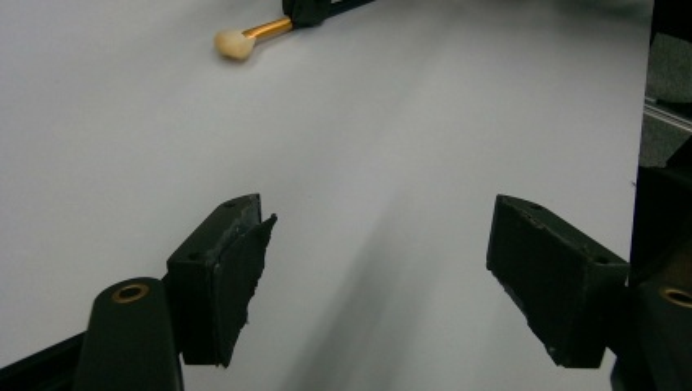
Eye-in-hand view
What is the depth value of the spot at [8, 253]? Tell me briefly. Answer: The depth is 164 mm.
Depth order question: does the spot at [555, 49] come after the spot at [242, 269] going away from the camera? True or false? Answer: True
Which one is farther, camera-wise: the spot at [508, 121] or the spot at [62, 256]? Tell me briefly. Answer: The spot at [508, 121], by depth.
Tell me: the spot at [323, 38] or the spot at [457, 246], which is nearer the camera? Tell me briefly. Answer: The spot at [457, 246], by the look of it.
